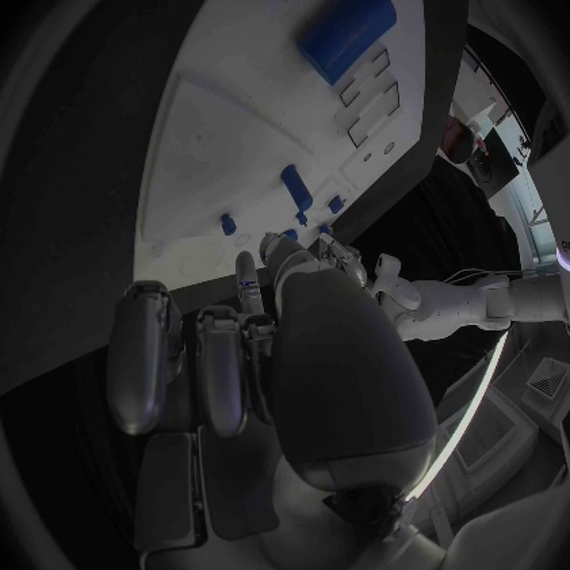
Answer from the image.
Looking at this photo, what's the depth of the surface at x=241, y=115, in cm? 10 centimetres.
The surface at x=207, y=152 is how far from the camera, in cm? 10 centimetres.
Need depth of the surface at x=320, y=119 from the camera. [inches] 6 inches.
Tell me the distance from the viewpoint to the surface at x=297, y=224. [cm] 30 centimetres.
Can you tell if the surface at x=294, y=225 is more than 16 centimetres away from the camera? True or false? True.
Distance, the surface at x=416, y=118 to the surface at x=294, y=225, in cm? 26 centimetres.
